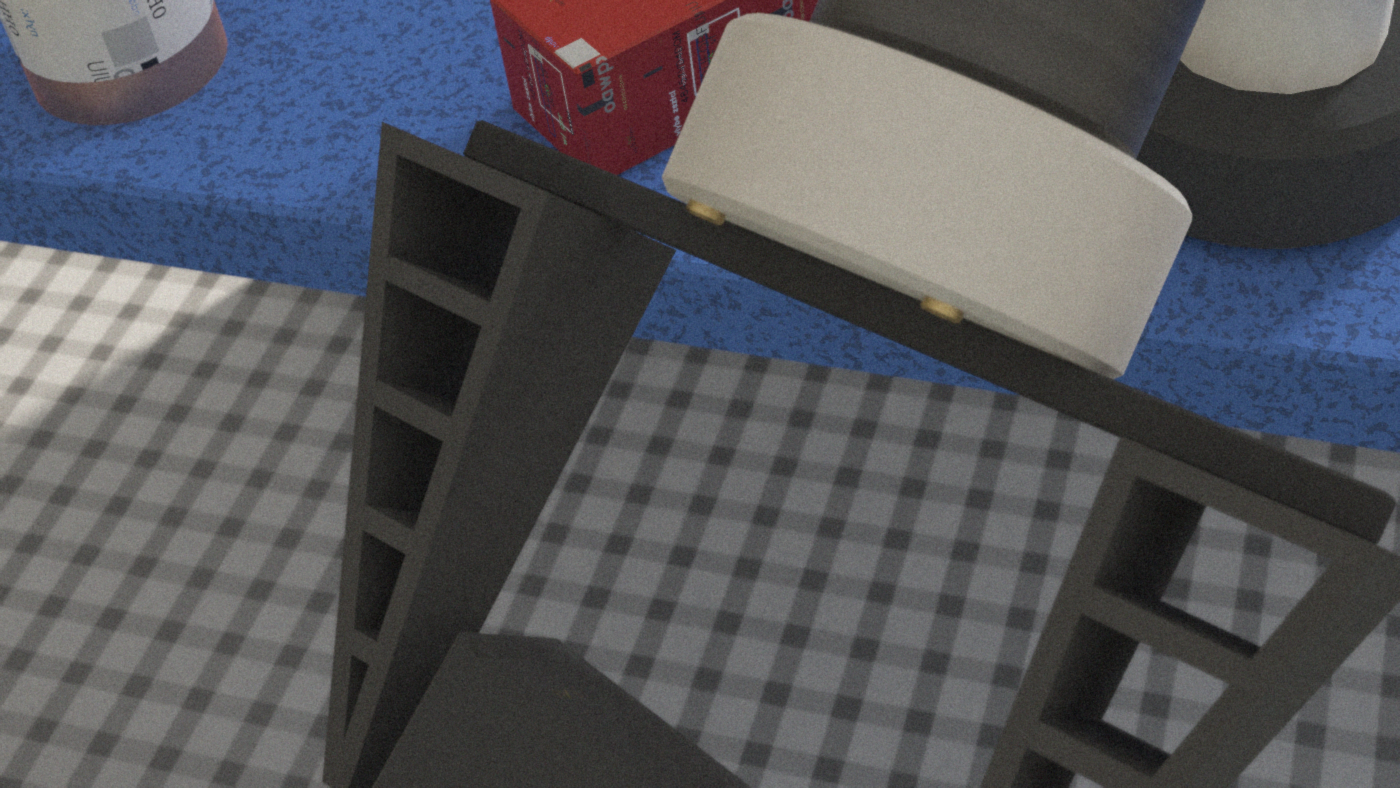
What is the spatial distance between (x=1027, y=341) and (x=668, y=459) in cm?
129.4

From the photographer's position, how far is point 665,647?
1.39 m

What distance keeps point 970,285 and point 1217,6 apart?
245 millimetres

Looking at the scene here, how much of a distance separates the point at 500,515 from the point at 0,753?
4.066ft

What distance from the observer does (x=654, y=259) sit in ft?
0.92

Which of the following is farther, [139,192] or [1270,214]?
[139,192]

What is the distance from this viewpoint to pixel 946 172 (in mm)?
215

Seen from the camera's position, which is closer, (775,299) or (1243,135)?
(1243,135)

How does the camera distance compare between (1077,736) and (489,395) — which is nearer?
(1077,736)

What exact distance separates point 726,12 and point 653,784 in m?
0.29

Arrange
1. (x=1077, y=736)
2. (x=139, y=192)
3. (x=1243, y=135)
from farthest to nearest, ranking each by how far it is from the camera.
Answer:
(x=139, y=192) > (x=1243, y=135) > (x=1077, y=736)

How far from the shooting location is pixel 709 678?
4.500ft

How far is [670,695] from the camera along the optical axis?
1365 millimetres

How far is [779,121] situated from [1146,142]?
0.24 m

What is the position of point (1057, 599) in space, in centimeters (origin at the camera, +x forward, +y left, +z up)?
(21.6, -4.0, -2.3)

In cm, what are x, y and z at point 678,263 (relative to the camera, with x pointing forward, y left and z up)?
(47.5, 0.5, 3.2)

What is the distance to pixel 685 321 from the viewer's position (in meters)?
0.49

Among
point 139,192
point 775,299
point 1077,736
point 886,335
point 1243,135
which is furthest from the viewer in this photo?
point 139,192

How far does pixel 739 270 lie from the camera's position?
0.830 ft

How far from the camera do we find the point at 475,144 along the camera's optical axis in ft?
0.90

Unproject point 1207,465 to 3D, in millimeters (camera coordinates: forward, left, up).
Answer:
(221, -58, -8)

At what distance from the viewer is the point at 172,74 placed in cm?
53.4

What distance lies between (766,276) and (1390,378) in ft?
0.76
